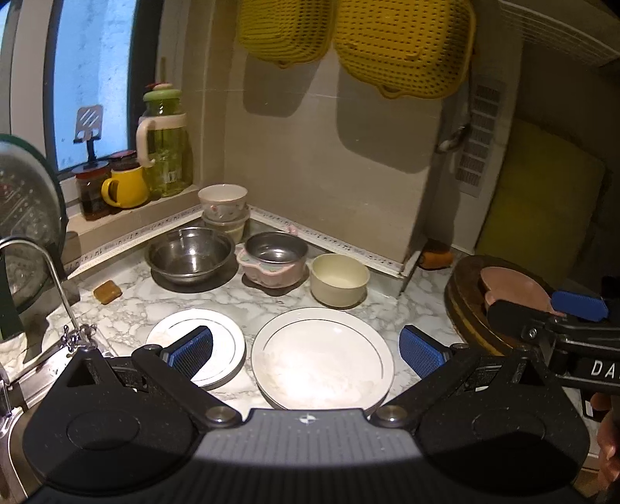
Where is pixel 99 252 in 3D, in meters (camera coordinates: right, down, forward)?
(-0.403, -0.002, 0.457)

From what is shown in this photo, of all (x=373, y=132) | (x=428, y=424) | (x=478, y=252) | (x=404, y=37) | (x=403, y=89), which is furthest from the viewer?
(x=478, y=252)

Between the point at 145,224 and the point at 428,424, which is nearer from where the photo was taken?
the point at 428,424

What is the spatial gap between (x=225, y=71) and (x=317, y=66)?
235mm

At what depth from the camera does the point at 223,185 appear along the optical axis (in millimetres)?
673

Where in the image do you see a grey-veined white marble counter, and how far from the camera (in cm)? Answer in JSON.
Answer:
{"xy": [391, 307], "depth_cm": 52.9}

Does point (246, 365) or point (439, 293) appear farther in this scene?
point (439, 293)

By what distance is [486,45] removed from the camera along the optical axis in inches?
17.47

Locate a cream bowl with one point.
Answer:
(340, 278)

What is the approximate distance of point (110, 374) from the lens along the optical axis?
0.218 feet

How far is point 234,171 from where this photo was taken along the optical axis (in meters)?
0.683

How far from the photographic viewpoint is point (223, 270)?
0.573 m

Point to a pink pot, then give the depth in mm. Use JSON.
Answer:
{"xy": [267, 268], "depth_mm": 489}

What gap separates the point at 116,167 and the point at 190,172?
202 millimetres

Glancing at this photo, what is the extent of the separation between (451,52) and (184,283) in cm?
57.9

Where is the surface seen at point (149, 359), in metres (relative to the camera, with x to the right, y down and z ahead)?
(-0.051, 0.034, 0.079)

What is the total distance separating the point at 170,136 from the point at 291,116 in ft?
0.847

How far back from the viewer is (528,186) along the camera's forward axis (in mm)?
587

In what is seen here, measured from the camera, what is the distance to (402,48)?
0.318 meters

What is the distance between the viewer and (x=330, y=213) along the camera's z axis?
59.1 cm

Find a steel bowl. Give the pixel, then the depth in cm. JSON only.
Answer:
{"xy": [190, 256], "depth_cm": 57.7}
